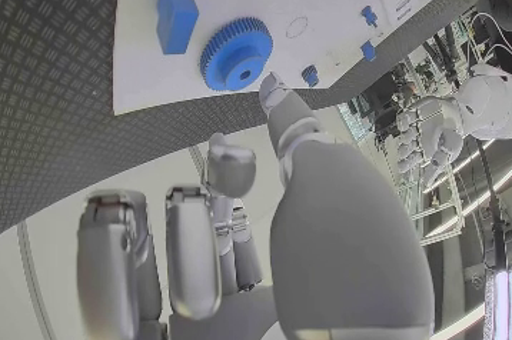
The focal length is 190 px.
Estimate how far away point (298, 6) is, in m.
0.13
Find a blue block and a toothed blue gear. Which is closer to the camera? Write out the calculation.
Blue block: pixel (178, 12), depth ≈ 6.5 cm
Toothed blue gear: pixel (239, 50), depth ≈ 12.7 cm
Comparison: 6.5 < 12.7
Closer to the camera: blue block
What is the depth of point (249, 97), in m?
0.25
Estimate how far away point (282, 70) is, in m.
0.22
